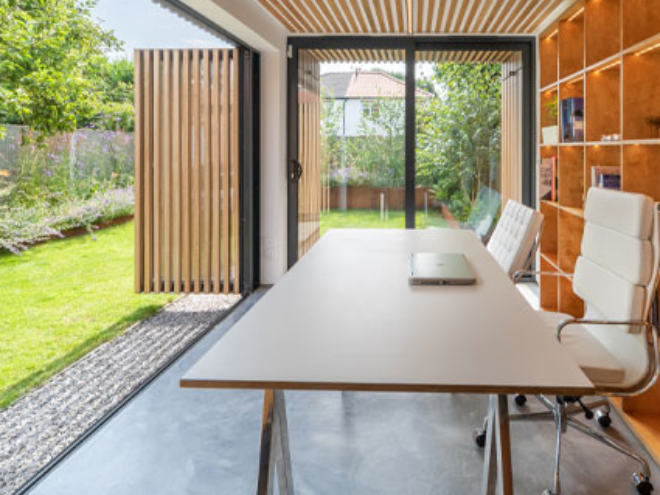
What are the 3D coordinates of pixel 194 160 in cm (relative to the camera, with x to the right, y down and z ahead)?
(-123, -82, 494)

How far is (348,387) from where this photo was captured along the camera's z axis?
4.04 ft

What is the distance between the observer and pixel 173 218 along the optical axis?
16.3 ft

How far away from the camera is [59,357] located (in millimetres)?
3334

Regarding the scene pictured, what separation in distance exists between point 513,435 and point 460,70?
4113mm

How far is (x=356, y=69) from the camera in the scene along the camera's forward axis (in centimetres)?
563

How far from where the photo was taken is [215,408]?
123 inches

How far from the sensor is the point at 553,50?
4573mm

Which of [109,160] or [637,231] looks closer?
[637,231]

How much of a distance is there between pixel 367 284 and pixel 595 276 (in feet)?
3.76

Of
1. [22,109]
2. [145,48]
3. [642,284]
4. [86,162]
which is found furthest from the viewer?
[145,48]

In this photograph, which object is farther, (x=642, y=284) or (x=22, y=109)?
(x=22, y=109)

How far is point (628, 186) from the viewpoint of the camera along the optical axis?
269cm

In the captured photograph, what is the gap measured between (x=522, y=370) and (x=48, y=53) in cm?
248

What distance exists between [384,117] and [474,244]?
2.85m

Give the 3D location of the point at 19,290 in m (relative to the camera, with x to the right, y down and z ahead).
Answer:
(-1.46, 0.20, 2.65)

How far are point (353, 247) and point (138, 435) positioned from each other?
58.6 inches

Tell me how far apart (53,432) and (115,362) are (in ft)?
3.02

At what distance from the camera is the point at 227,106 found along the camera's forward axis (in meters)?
4.95

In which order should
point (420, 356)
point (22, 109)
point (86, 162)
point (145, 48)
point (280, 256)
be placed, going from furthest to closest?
point (280, 256) → point (145, 48) → point (86, 162) → point (22, 109) → point (420, 356)

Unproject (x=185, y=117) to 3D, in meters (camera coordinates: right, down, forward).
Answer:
(-1.31, -1.20, 4.86)

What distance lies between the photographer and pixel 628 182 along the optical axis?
2692mm

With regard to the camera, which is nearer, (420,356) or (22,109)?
(420,356)
